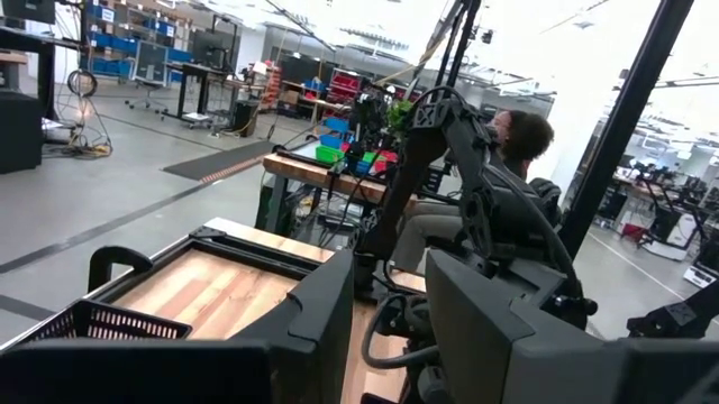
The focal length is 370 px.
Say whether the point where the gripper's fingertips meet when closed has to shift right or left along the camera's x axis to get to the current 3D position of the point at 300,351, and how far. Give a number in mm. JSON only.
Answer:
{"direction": "left", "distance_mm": 18}

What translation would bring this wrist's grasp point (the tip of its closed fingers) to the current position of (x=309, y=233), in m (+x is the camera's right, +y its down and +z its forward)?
(-0.401, 0.198, 2.623)

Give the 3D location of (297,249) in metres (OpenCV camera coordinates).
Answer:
(-0.154, 0.106, 0.868)

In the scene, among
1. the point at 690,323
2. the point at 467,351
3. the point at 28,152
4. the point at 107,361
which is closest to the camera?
the point at 107,361

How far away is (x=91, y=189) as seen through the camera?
2951mm

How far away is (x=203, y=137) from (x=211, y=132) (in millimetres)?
255

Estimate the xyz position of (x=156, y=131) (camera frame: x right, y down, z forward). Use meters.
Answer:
(-2.821, -1.008, 4.976)

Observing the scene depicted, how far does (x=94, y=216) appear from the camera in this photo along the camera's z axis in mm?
2569

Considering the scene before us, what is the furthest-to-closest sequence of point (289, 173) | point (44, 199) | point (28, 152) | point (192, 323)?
point (28, 152) → point (44, 199) → point (289, 173) → point (192, 323)

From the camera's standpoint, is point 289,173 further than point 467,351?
Yes

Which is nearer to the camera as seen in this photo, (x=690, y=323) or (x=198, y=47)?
(x=690, y=323)

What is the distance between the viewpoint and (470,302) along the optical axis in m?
0.073

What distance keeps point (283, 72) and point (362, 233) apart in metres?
5.128

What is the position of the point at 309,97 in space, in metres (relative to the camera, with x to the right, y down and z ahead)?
(-0.774, -1.604, 5.399)

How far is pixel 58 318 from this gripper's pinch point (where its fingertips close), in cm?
53.2

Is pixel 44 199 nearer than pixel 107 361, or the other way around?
pixel 107 361

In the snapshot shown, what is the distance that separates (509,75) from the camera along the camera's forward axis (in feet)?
15.678

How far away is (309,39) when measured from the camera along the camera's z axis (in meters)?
5.175

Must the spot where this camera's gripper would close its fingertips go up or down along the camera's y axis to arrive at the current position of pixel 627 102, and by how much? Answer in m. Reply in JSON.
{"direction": "up", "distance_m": 0.185}

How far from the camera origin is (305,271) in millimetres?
776

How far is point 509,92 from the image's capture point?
4.851 m

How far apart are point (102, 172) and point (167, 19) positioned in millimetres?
2816

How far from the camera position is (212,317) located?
587 millimetres

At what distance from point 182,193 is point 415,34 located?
142.75 inches

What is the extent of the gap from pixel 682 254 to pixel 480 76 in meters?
3.488

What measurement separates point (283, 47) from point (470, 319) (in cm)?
574.7

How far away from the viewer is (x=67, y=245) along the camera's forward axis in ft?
7.124
